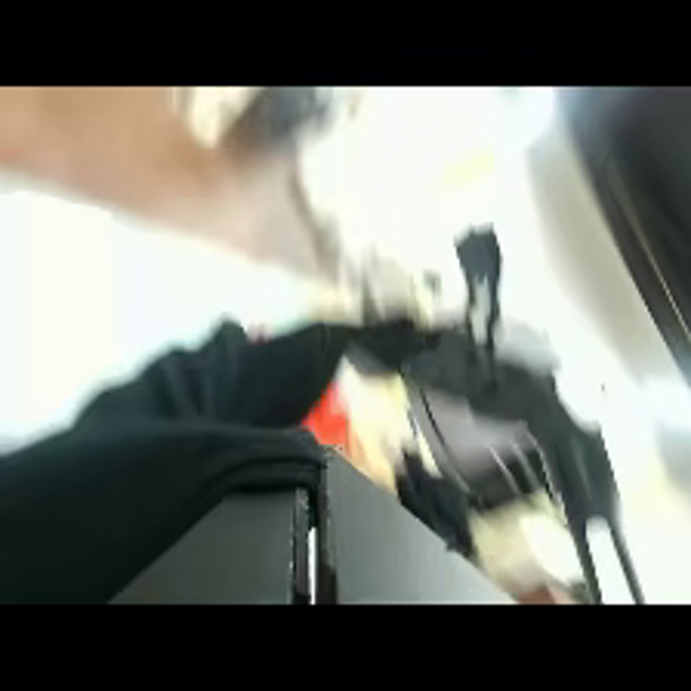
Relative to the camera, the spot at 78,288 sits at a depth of 85.4 cm.
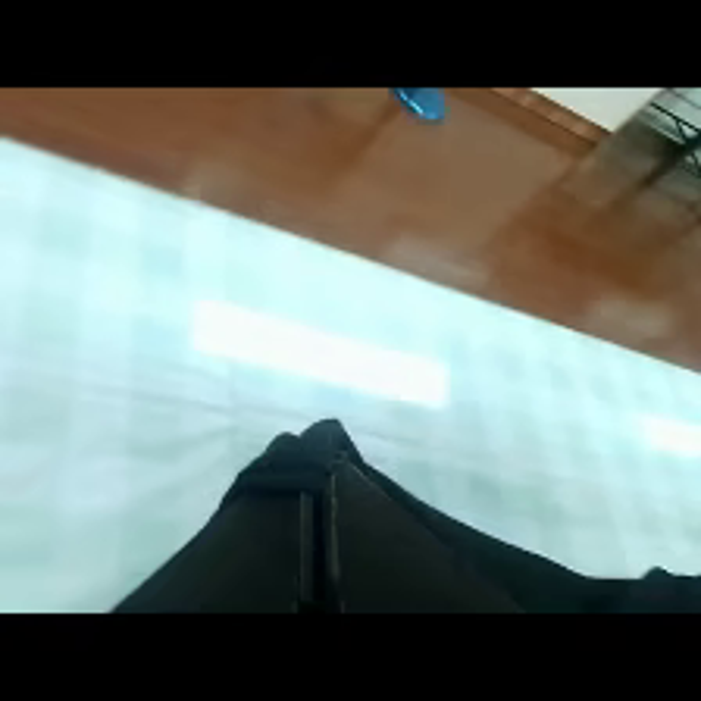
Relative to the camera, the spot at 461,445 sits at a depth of 67.4 cm.
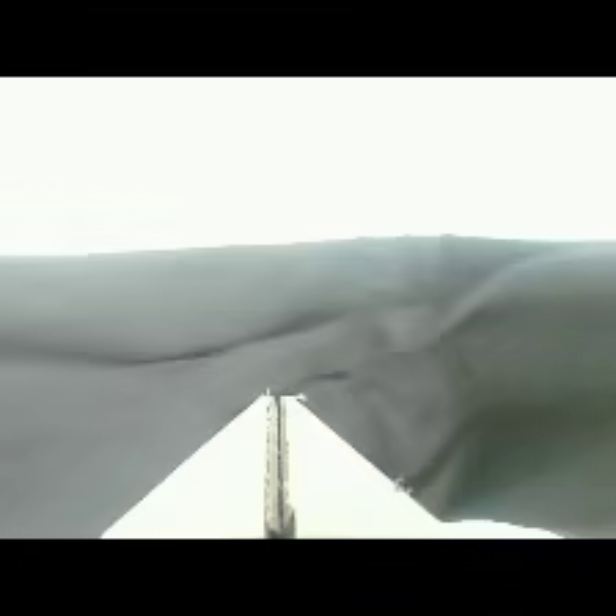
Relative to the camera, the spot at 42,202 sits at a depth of 31.6 cm.
